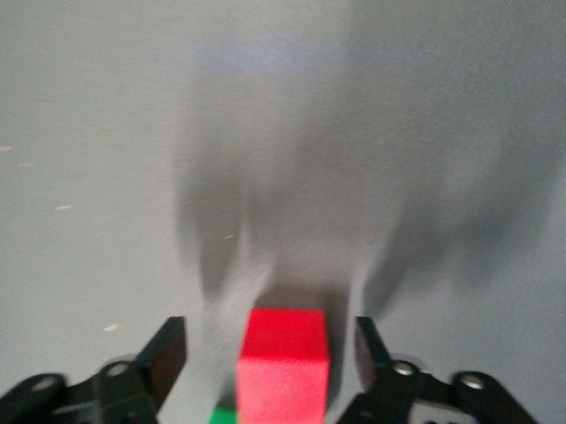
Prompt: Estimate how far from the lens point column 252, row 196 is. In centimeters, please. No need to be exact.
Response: 16 cm

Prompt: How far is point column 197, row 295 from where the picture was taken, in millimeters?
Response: 180 mm

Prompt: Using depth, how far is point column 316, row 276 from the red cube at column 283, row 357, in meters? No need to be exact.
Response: 0.05 m

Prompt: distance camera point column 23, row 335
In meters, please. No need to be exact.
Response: 0.20 m

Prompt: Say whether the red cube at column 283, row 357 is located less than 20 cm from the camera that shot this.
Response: yes

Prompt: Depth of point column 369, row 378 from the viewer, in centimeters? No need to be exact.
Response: 12 cm

